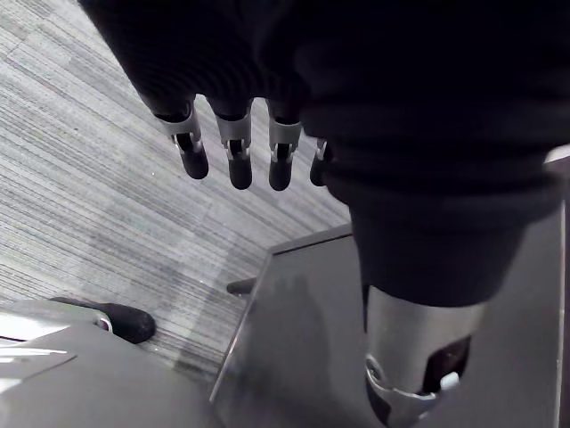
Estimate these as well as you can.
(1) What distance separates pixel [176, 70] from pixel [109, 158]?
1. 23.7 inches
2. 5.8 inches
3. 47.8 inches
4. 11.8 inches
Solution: 1.
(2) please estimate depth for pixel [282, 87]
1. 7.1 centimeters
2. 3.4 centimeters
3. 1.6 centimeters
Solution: 1.
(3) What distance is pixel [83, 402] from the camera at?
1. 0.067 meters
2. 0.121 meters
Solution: 2.
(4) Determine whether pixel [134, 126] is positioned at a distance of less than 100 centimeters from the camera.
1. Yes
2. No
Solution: 1.
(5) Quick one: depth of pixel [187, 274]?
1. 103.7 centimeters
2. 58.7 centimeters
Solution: 2.
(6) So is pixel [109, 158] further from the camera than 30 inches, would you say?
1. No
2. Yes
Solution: 1.
